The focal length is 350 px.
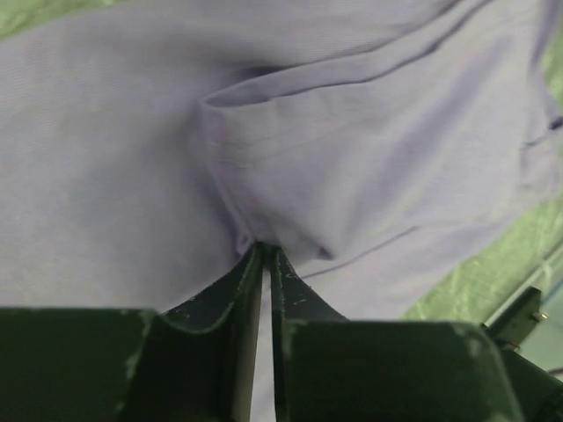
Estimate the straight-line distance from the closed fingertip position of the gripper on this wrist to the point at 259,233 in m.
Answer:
0.010

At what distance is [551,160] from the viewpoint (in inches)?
9.95

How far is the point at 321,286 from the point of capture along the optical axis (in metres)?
0.193

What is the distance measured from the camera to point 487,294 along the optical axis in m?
0.320

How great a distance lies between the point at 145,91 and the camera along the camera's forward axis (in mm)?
115

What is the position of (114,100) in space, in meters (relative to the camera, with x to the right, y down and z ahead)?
(-0.054, -0.037, 0.111)

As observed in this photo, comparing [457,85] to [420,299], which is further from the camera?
[420,299]

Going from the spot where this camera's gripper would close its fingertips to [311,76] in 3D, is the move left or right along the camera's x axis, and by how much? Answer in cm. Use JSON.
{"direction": "right", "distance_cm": 1.9}

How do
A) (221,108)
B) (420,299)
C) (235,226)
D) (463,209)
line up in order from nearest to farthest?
(221,108) → (235,226) → (463,209) → (420,299)

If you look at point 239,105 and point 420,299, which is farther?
point 420,299

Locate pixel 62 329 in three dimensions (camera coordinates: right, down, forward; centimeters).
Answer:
(-2.1, 1.1, 3.3)

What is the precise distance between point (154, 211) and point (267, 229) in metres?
0.049

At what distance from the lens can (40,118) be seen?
0.103 meters

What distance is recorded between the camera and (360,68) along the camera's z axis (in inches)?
5.90

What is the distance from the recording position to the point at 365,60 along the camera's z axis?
0.150 m

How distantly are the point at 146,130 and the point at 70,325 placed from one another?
0.325 feet

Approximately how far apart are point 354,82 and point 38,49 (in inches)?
4.57

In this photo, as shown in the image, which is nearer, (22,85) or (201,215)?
(22,85)

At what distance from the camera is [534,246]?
340 millimetres

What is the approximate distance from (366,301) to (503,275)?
7.52 inches

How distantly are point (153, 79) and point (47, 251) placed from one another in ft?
0.229

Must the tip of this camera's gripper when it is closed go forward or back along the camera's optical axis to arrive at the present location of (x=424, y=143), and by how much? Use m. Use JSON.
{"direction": "forward", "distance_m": 0.034}

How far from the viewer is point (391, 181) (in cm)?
17.9

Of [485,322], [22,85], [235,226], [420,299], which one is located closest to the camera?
[22,85]

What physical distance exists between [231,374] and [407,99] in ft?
0.485

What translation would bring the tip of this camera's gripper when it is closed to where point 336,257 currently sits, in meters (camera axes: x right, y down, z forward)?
(0.036, 0.006, 0.035)

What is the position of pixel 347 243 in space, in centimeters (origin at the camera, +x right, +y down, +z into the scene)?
(3.5, 1.6, 17.9)
